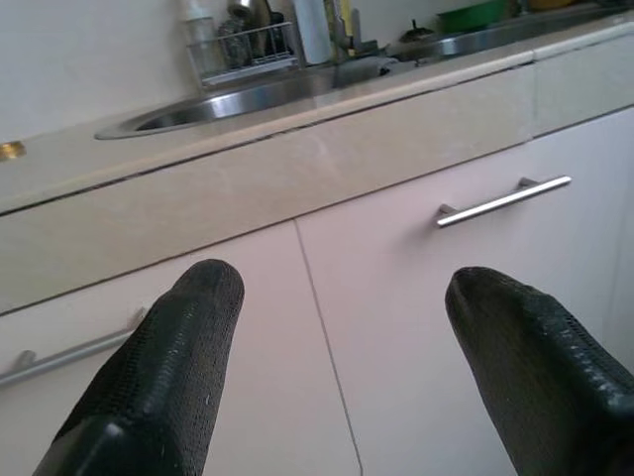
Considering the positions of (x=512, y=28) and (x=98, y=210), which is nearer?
(x=98, y=210)

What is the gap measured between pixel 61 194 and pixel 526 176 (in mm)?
426

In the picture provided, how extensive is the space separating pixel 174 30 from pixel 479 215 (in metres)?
0.71

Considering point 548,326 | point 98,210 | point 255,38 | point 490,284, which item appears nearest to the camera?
point 548,326

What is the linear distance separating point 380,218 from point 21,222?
0.954 ft

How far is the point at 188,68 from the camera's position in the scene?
0.83 metres

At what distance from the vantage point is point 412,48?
0.83 meters

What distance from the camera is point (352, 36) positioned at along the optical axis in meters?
0.75

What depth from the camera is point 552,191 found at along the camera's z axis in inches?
17.42

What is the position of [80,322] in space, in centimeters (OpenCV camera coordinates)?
(-19.7, 7.0, 33.3)

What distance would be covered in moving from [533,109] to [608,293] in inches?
13.00

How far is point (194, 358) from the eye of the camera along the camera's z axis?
67 millimetres

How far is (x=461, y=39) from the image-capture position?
826mm

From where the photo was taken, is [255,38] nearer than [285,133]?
No

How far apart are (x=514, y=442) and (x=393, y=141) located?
1.006 ft

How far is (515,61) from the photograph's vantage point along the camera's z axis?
0.36 meters

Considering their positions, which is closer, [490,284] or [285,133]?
[490,284]

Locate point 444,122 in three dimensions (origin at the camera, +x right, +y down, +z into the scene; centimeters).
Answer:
(11.3, -10.4, 36.1)

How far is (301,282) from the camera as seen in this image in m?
0.39

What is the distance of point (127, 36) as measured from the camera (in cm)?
77.7

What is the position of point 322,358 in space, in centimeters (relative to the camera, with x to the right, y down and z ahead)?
(0.4, 13.3, 44.4)

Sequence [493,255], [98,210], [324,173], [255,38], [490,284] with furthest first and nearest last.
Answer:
[255,38], [493,255], [324,173], [98,210], [490,284]

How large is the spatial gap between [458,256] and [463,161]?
10.9 cm
